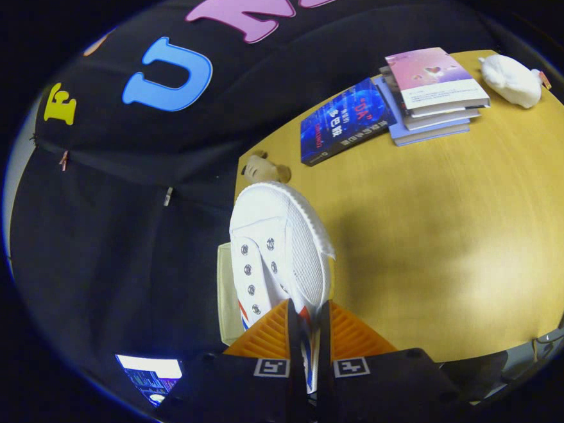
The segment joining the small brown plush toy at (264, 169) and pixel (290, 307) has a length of 0.557 metres.
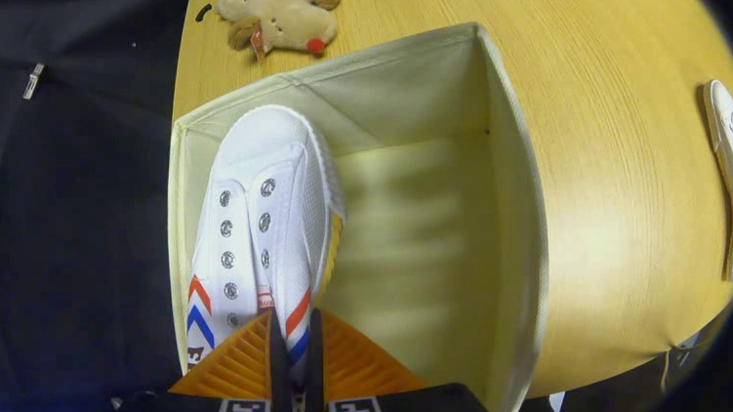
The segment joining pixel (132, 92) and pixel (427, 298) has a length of 0.996 metres.
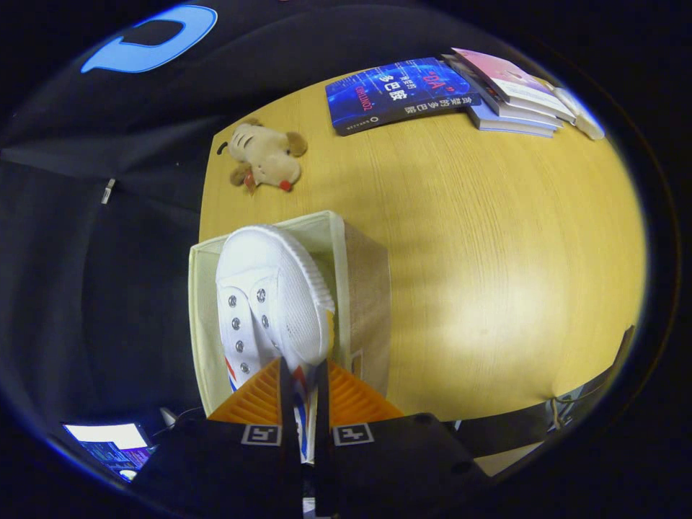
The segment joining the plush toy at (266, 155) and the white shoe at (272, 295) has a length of 0.366 metres.
